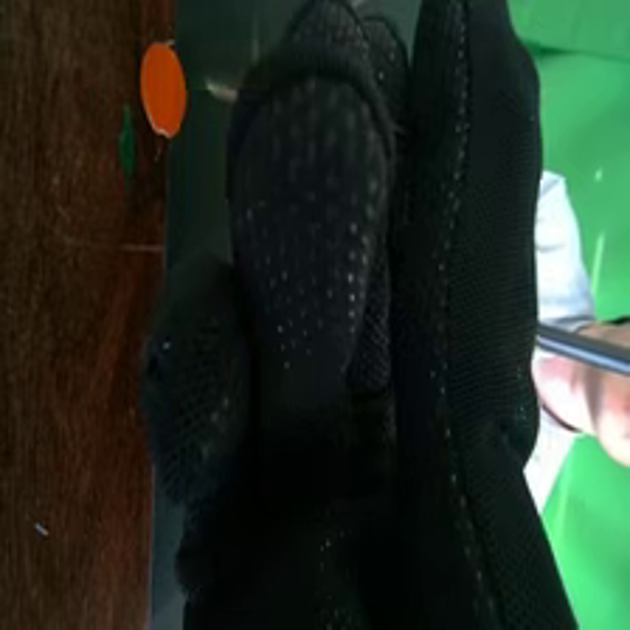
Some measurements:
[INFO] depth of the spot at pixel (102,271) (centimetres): 7.4
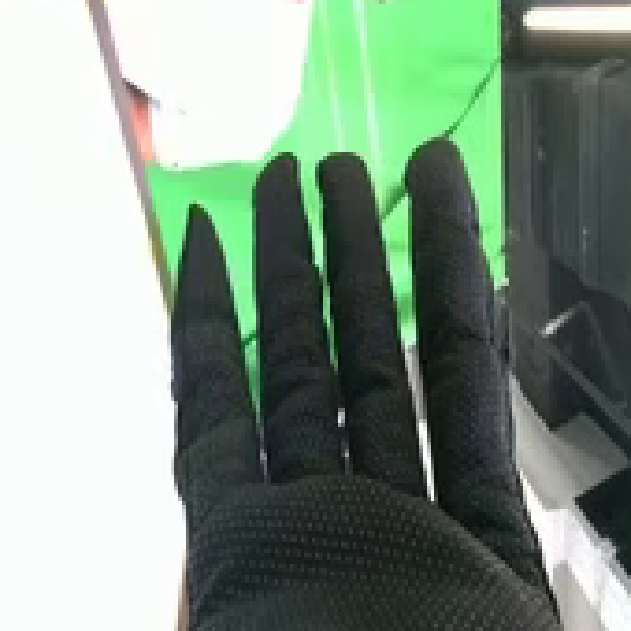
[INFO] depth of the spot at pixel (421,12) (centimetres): 121.0
